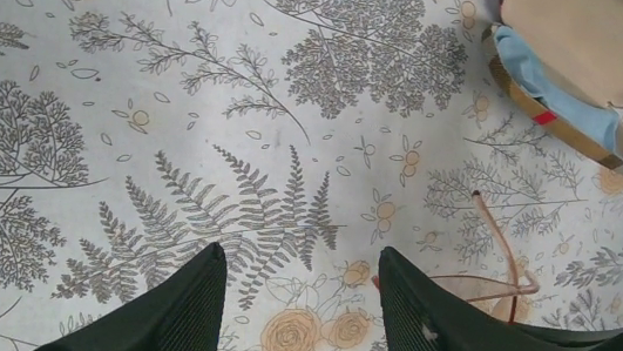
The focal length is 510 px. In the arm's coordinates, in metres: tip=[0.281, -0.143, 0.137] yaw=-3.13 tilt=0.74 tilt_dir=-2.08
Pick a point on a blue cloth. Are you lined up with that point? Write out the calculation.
Blue cloth: at (517, 60)
Spot straight below the gripper: (204, 169)
Error right in the picture ≈ 0.187 m
Error up in the picture ≈ 0.057 m
Picture right, in the arm's axes = (cos(yaw), sin(yaw)) = (cos(-3.13), sin(-3.13)) = (-1.000, -0.012)
Picture up, in the arm's axes = (-sin(yaw), cos(yaw)) = (0.012, -1.000)
Move = error right × picture right + error up × picture up = 0.187 × (-1.000, -0.012) + 0.057 × (0.012, -1.000) = (-0.186, -0.059) m
New position = tip + move = (0.281, -0.143) + (-0.186, -0.059) = (0.095, -0.202) m
Length of the move = √((-0.186)² + (-0.059)²) = 0.195 m
Lined up (within 0.02 m)? 0.195 ≥ 0.02, so no
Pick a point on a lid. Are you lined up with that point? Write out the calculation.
Lid: at (589, 22)
Spot straight below the gripper: (204, 169)
Error right in the picture ≈ 0.249 m
Error up in the picture ≈ 0.081 m
Picture right, in the arm's axes = (cos(yaw), sin(yaw)) = (cos(-3.13), sin(-3.13)) = (-1.000, -0.012)
Picture up, in the arm's axes = (-sin(yaw), cos(yaw)) = (0.012, -1.000)
Move = error right × picture right + error up × picture up = 0.249 × (-1.000, -0.012) + 0.081 × (0.012, -1.000) = (-0.248, -0.084) m
New position = tip + move = (0.281, -0.143) + (-0.248, -0.084) = (0.033, -0.227) m
Length of the move = √((-0.248)² + (-0.084)²) = 0.262 m
Lined up (within 0.02 m)? 0.262 ≥ 0.02, so no
